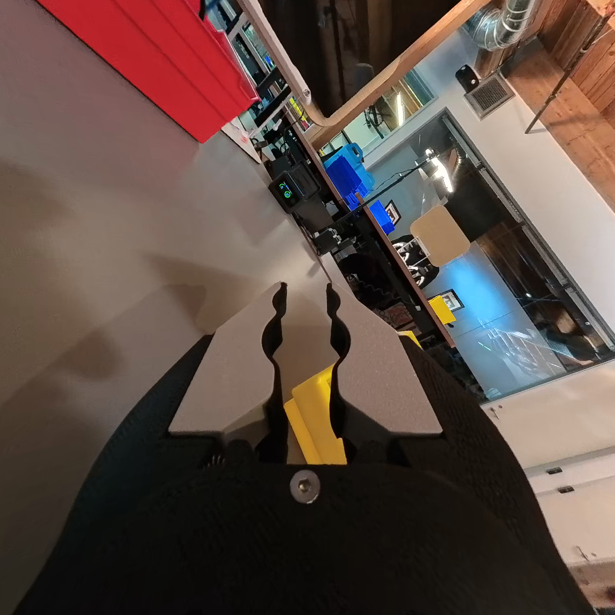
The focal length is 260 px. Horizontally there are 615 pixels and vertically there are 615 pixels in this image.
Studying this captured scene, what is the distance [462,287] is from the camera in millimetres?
3557

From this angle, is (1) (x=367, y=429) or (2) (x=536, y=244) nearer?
(1) (x=367, y=429)

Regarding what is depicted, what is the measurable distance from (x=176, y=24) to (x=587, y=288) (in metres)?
4.388

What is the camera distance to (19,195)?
0.133 meters

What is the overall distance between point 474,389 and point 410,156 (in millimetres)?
3413

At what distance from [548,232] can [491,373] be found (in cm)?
189.5

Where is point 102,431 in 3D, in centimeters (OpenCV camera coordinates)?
(-8.9, 5.4, 11.2)

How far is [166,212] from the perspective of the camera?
0.743 feet

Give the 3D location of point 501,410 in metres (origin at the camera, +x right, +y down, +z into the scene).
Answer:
(2.590, 1.373, 3.440)

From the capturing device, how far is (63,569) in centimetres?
4.3

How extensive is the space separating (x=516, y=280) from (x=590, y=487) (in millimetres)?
2629

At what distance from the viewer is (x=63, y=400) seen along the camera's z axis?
0.107 meters

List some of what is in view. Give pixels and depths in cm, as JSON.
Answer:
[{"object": "yellow bin", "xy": [316, 415], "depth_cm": 19.2}, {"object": "lit screen", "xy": [293, 191], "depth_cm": 55.5}, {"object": "pale table", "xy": [100, 233], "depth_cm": 16.1}]

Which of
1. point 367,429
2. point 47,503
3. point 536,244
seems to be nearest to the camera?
point 367,429

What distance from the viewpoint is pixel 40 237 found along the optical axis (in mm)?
132

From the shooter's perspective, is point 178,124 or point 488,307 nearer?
point 178,124

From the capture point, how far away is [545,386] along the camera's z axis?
3.230 metres

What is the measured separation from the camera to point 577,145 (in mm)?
2915
